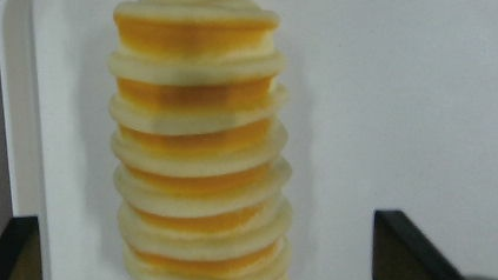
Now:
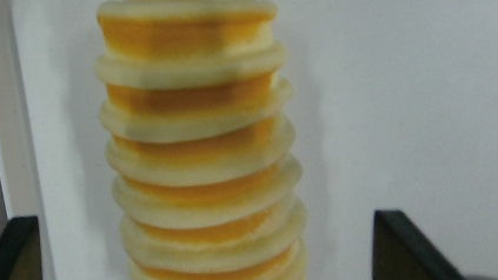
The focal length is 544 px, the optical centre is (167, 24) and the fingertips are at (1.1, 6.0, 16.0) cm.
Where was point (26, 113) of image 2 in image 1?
[37, 102]
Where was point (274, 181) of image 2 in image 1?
[266, 179]
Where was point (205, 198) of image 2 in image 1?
[201, 190]
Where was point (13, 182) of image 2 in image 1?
[20, 166]
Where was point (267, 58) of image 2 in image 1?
[268, 64]
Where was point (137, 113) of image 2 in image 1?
[145, 106]
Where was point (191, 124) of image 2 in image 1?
[194, 119]
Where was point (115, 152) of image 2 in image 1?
[120, 142]
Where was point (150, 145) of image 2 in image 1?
[155, 136]
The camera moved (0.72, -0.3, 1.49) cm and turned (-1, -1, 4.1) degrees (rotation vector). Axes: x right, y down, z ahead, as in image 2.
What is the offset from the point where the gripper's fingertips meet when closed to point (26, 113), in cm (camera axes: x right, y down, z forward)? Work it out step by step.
Match in image 1: (37, 102)
Lens distortion: small
With the camera's turn undone = (37, 102) rotated by (1, 1, -4.1) degrees = (53, 101)
Disparity in x = 53 - 26 = 27 px
Pixels from centre = 53 - 167 = -114 px
Depth = (focal length * move right - pixels from centre * move ahead) / disparity = (544 * 0.72 - (-114) * 1.49) / 27 = (391.68 - (-169.86)) / 27 = 561.54 / 27 = 20.8 cm
Right of the camera = (x - centre x) * depth / focal length = (26 - 167) * 20.8 / 544 = -5.4 cm
Down from the camera = (y - centre y) * depth / focal length = (113 - 24) * 20.8 / 544 = 3.4 cm
From the fingertips = (right, down, depth) - fingertips = (-5.4, 3.4, 20.8) - (1.1, 6.0, 16.0) = (-6.5, -2.6, 4.8) cm
Between the fingers? no
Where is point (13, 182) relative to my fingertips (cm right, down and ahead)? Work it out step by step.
Match in image 1: (20, 166)
Lens distortion: small
With the camera's turn undone = (20, 166) rotated by (1, 1, -4.1) degrees = (41, 165)
Disparity in x = 41 - 13 = 28 px
Pixels from centre = 41 - 167 = -126 px
Depth = (focal length * move right - pixels from centre * move ahead) / disparity = (544 * 0.72 - (-126) * 1.49) / 28 = (391.68 - (-187.74)) / 28 = 579.42 / 28 = 20.7 cm
Right of the camera = (x - centre x) * depth / focal length = (13 - 167) * 20.7 / 544 = -5.9 cm
Down from the camera = (y - centre y) * depth / focal length = (182 - 24) * 20.7 / 544 = 6.0 cm
From the fingertips = (right, down, depth) - fingertips = (-5.9, 6.0, 20.7) - (1.1, 6.0, 16.0) = (-7.0, 0.0, 4.7) cm
Between the fingers? no
